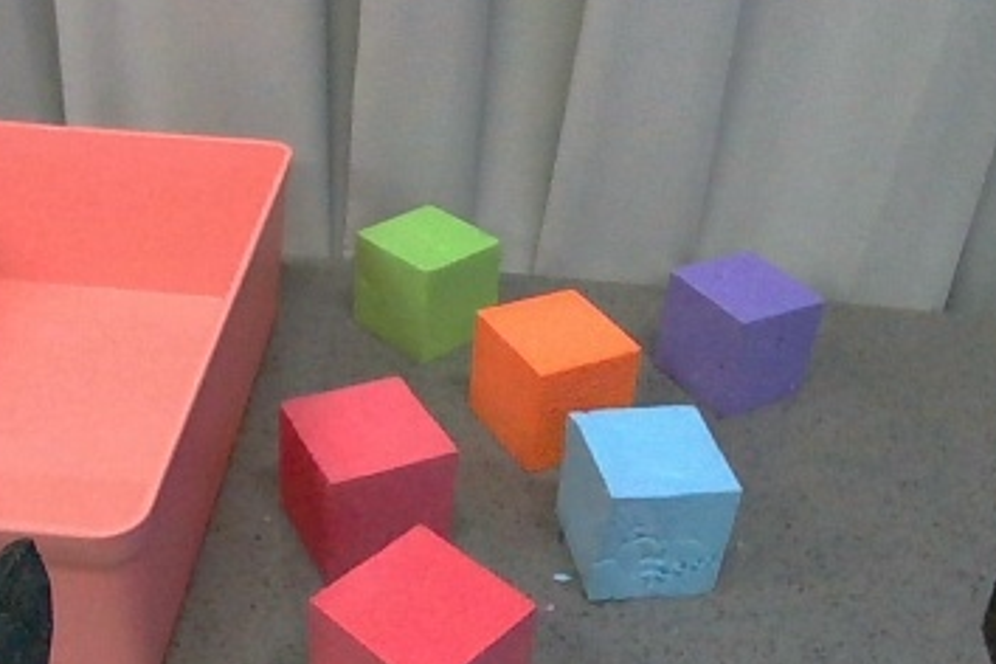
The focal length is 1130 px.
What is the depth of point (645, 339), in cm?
67.1
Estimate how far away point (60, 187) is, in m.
0.645
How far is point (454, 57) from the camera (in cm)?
64.4
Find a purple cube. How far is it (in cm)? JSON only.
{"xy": [741, 322], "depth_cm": 57.6}
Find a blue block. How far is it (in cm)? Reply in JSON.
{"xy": [648, 488], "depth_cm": 46.1}
